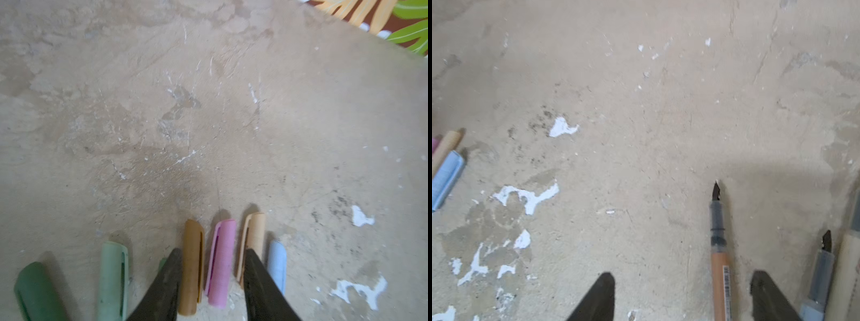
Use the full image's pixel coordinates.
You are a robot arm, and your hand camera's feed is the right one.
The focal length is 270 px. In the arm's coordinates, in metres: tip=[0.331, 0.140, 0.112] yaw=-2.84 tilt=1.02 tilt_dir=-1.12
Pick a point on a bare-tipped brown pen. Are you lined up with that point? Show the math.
Bare-tipped brown pen: pixel (723, 290)
Spot straight below the gripper: (714, 296)
Error right in the image ≈ 0.005 m
Error up in the image ≈ 0.004 m
Image right, in the arm's axes = (cos(yaw), sin(yaw)) = (cos(-2.84), sin(-2.84)) = (-0.955, -0.297)
Image up, in the arm's axes = (-sin(yaw), cos(yaw)) = (0.297, -0.955)
Move = error right × image right + error up × image up = 0.005 × (-0.955, -0.297) + 0.004 × (0.297, -0.955) = (-0.004, -0.005) m
Target = tip + move = (0.331, 0.140) + (-0.004, -0.005) = (0.327, 0.135) m
Length of the move = √((-0.004)² + (-0.005)²) = 0.006 m
Lined up (within 0.02 m)? 0.006 < 0.02, so yes
